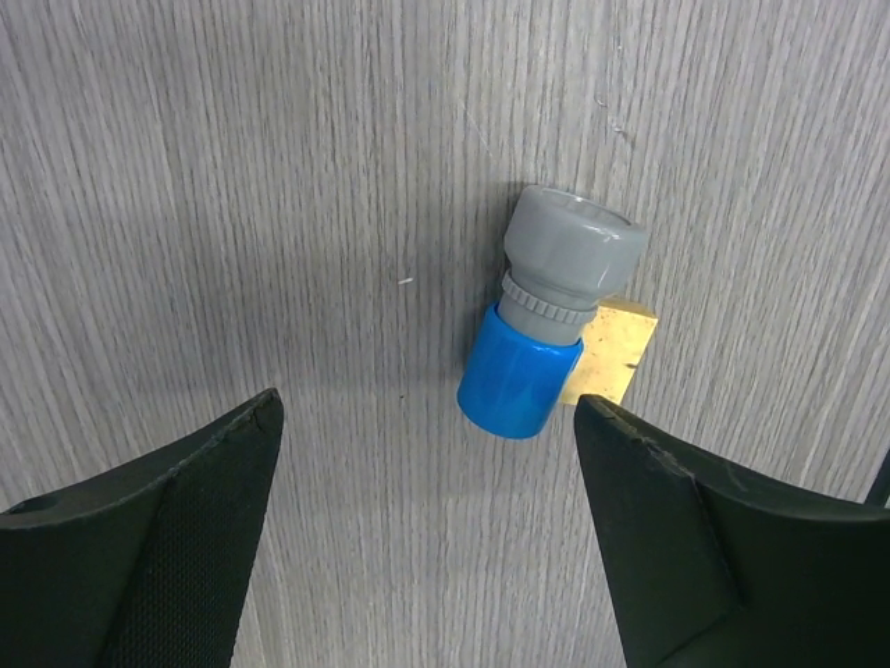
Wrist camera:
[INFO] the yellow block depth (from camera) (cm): 15.5
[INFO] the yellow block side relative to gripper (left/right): right
